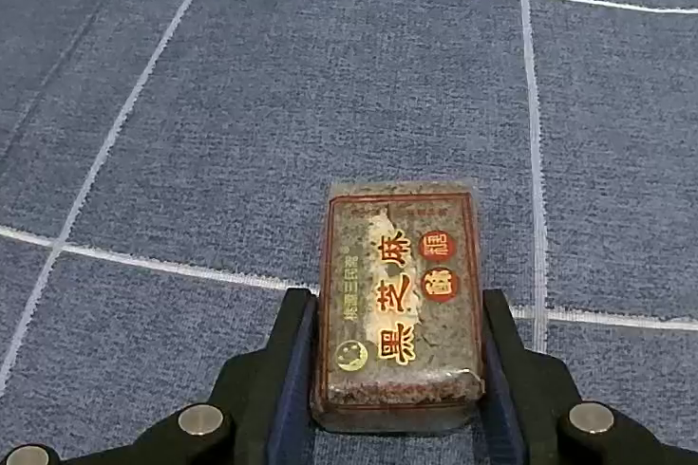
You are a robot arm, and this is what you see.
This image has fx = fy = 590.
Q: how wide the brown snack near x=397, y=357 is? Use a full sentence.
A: The width across the brown snack near x=397, y=357 works out to 3.0 centimeters.
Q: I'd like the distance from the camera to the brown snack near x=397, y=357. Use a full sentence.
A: The brown snack near x=397, y=357 has a depth from the camera of 10.1 centimeters.
